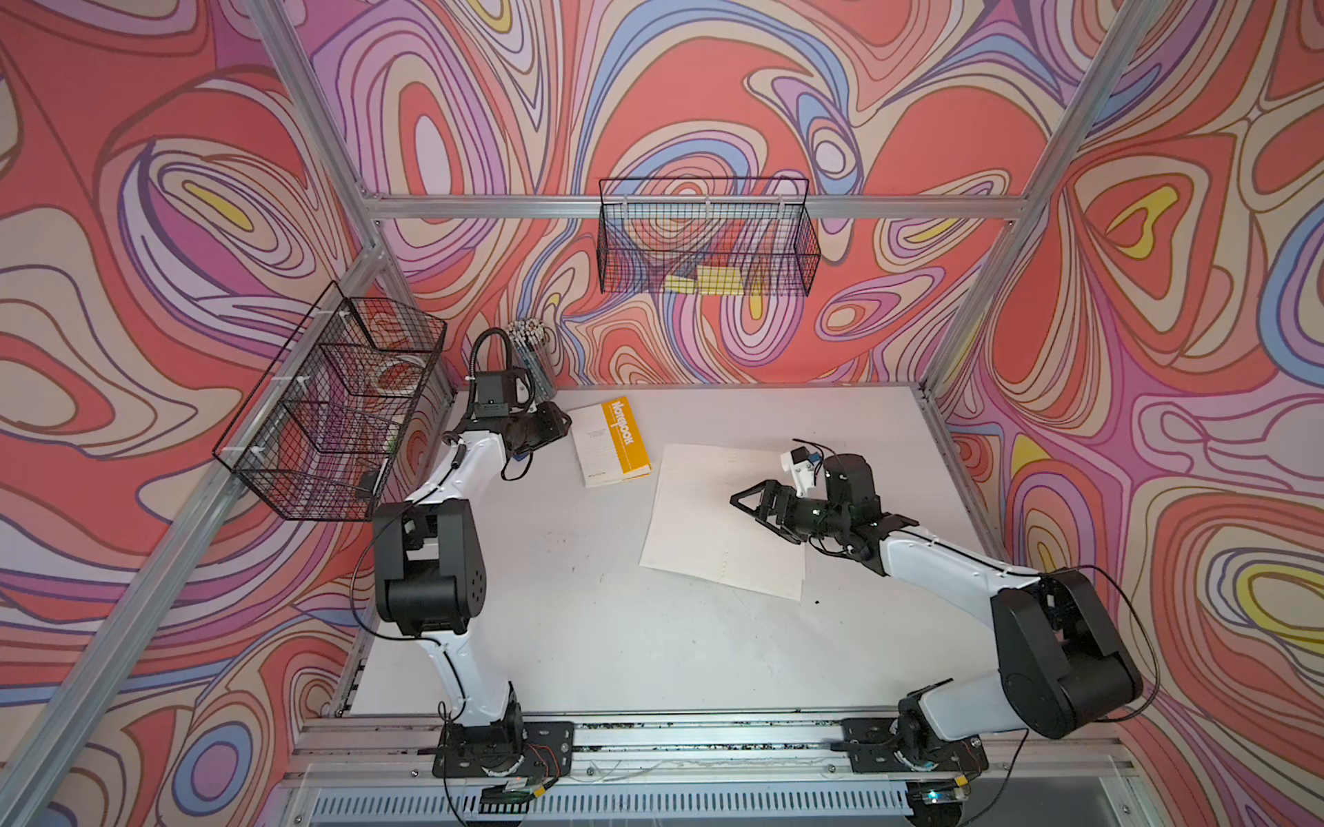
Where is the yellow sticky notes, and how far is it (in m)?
(705, 280), 0.837 m
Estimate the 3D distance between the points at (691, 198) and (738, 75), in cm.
19.1
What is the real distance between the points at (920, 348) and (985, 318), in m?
0.15
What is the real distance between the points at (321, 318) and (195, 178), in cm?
23.1
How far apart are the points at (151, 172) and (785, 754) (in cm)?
107.4
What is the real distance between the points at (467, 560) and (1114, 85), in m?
1.11
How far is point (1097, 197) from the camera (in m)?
0.79
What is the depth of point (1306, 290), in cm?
52.8
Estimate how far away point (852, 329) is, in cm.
114.4
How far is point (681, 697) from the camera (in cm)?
79.6
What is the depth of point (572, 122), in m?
0.83
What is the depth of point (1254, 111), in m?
0.57
